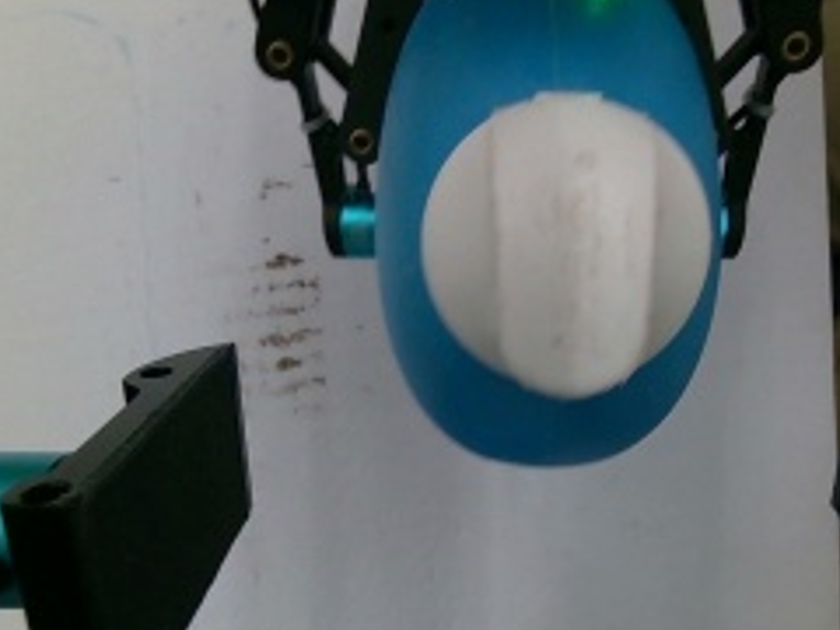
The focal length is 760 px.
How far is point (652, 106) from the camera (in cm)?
10.2
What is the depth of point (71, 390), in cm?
33.9
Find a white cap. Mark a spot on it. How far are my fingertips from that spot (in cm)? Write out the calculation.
Where the fingertips would meet: at (544, 414), depth ≈ 11.2 cm
White cap: at (572, 229), depth ≈ 7.9 cm
Forward = object depth − fingertip depth = 7.9 − 11.2 = -3.3 cm
Right of the fingertips ≈ 0.0 cm
Down from the fingertips ≈ -2.1 cm
Total distance = √(forward² + right² + down²) = √((-3.3)² + 0.0² + (-2.1)²) = 3.9 cm
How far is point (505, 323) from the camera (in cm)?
8.3
